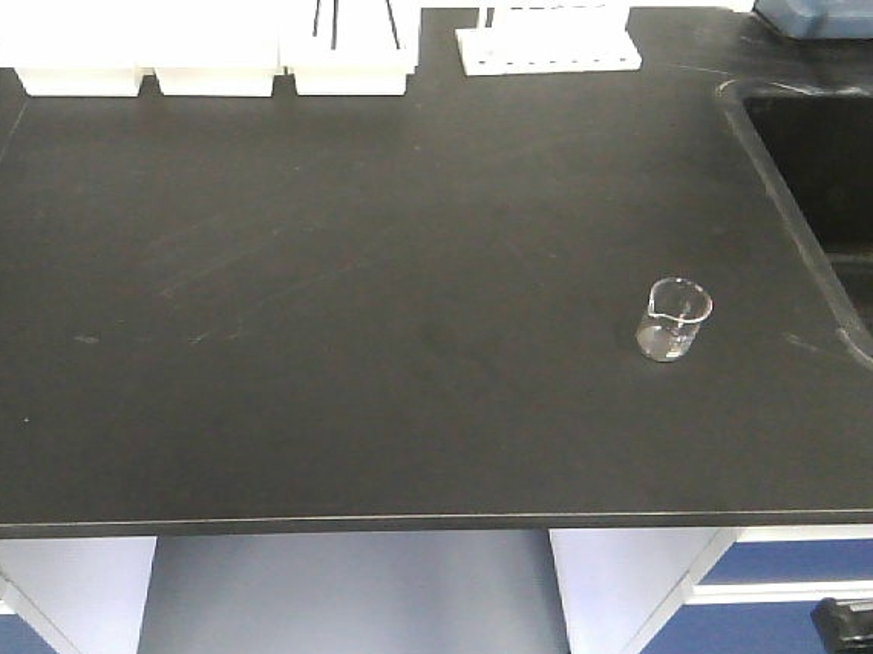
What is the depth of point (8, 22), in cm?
85.0
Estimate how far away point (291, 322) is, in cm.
67.5
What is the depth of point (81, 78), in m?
0.88
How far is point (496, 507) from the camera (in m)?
0.56
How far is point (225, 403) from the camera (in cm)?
61.7
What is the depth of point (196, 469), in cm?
57.8
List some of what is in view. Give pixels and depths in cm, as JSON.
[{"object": "blue plastic container", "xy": [801, 0], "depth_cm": 97.2}, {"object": "white test tube rack", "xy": [524, 37], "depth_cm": 93.8}]
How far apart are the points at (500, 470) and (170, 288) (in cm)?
34.4
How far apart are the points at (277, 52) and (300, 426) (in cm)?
46.9
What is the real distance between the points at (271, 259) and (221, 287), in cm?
5.7
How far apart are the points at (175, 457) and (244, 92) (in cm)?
48.7
